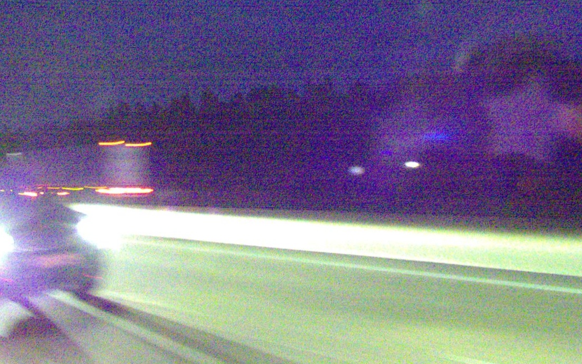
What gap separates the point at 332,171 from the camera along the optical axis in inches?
1590

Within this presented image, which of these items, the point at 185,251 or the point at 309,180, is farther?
the point at 309,180

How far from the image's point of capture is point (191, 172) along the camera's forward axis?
48820mm

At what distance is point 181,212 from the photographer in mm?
13697

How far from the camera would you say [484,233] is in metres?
9.20

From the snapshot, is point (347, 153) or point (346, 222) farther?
point (347, 153)

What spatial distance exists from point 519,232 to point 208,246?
6.29 meters

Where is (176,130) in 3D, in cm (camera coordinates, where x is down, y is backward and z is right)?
(-518, -5326, -1183)

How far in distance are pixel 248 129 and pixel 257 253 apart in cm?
3513

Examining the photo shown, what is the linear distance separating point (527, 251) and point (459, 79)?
1534 inches

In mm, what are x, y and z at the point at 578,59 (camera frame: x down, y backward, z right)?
(-9637, -44628, 22976)

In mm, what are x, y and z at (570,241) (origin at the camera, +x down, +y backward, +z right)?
(886, -8457, 4224)

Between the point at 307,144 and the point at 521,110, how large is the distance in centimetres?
1511

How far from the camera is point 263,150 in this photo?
147ft

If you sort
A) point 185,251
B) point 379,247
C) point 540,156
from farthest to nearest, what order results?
point 540,156 → point 185,251 → point 379,247

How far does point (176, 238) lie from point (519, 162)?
27.7m

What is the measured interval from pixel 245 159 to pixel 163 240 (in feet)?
107

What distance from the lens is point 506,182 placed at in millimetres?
33023

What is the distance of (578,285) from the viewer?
7.45m

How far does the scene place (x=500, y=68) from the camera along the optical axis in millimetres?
45921

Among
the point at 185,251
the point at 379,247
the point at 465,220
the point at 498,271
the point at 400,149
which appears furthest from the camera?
the point at 400,149

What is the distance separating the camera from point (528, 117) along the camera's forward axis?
35549mm
